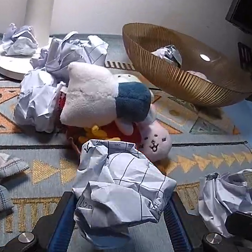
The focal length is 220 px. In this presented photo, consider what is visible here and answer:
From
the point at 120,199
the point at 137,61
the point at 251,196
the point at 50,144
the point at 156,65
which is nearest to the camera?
the point at 120,199

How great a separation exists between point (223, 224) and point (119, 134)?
12.1cm

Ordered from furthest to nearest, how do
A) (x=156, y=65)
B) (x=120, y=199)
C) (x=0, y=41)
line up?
(x=0, y=41)
(x=156, y=65)
(x=120, y=199)

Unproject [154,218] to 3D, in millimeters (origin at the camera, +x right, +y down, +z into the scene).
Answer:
(14, 43, 94)

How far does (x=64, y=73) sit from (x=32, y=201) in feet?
0.421

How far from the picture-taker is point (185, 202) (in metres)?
0.200

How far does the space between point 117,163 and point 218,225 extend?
0.352 feet

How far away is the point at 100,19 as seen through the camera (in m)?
0.414

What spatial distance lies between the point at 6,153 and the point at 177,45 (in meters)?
0.444

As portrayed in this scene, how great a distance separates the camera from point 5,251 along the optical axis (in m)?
0.060

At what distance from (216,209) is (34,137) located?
18.7cm

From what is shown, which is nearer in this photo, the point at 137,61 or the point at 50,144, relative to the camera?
the point at 50,144

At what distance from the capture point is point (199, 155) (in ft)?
0.869

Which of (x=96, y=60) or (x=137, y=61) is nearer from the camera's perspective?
(x=96, y=60)

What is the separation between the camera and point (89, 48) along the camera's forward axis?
21.8cm

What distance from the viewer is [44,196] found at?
16.3 centimetres

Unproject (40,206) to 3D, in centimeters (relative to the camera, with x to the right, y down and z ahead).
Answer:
(-6.9, 6.4, 15.5)

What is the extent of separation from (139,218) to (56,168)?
121 mm

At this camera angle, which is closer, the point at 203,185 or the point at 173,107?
the point at 203,185

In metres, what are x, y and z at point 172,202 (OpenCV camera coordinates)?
(0.024, 0.038, 0.103)

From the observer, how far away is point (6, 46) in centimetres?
28.0

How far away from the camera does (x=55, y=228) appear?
7.9 cm

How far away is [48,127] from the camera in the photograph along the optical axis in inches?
7.99
